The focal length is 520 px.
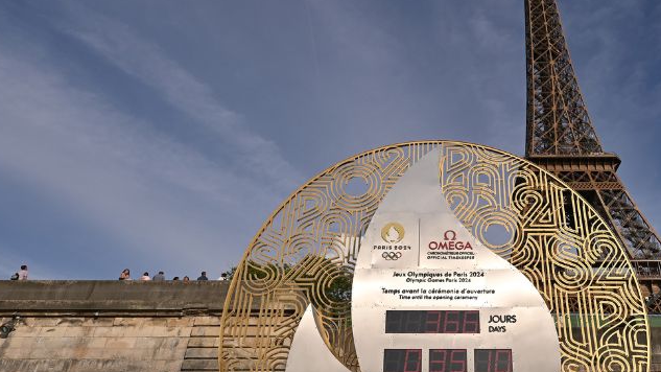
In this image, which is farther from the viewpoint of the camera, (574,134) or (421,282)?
(574,134)

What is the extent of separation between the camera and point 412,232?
23.4 ft

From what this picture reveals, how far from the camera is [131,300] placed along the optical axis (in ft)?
60.8

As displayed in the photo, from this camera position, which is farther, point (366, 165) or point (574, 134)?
point (574, 134)

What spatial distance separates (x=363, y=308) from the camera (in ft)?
21.9

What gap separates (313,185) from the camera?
8.23 meters

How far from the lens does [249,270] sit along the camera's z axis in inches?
315

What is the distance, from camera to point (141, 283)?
744 inches

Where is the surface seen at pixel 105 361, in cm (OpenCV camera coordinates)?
(-667, 550, 1741)

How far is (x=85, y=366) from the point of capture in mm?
17437

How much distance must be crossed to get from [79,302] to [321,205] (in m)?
13.6

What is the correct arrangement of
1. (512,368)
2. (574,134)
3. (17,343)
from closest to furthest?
(512,368), (17,343), (574,134)

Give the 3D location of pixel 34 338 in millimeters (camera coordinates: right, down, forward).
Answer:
(-8982, 4931, 18372)

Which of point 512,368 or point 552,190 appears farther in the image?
point 552,190

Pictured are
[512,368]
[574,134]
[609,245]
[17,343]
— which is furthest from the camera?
[574,134]

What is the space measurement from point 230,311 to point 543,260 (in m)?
4.63

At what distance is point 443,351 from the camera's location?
620 cm

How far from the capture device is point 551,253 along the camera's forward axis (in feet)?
23.6

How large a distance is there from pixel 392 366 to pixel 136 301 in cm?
1407

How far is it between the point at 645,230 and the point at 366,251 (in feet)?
103

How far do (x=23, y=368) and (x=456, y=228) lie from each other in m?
16.1

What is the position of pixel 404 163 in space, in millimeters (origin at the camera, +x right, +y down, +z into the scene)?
(1174, -326, 7919)

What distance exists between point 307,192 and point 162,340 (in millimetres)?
11586
